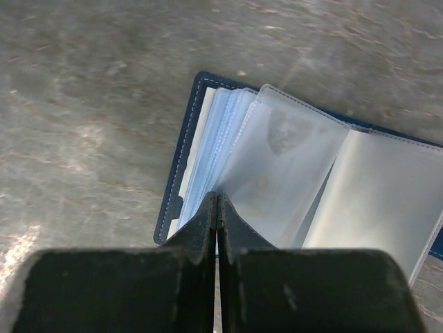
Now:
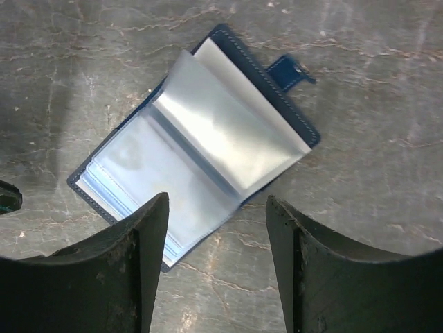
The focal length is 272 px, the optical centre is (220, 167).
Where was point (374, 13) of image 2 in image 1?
out of view
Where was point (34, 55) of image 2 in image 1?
[296, 17]
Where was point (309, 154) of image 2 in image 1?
out of view
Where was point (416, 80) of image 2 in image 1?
out of view
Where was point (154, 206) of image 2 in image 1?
on the gripper
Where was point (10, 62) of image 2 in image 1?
[263, 15]
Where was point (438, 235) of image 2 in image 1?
out of view
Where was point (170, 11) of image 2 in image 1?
out of view
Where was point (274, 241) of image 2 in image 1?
on the gripper
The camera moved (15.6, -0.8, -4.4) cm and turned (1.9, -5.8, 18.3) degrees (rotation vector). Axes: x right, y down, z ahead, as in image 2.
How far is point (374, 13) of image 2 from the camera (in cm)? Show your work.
Match in image 1: out of view, so can't triangulate
Estimated depth ≈ 18.2 cm
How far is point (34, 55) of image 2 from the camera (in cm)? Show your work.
Match in image 1: (296, 17)
Lens distortion: small
Without the rotation = (296, 17) rotated by (-1.9, 5.8, -18.3) degrees = (274, 4)
Disparity in x = 274 − 34 = 240 px
Pixels from centre = 274 − 220 = 54 px
Depth = (focal length × move right − pixels from centre × move ahead) / disparity = (272 × 15.6 − 54 × (-4.4)) / 240 = (4243.2 − (-237.6)) / 240 = 4480.8 / 240 = 18.7 cm
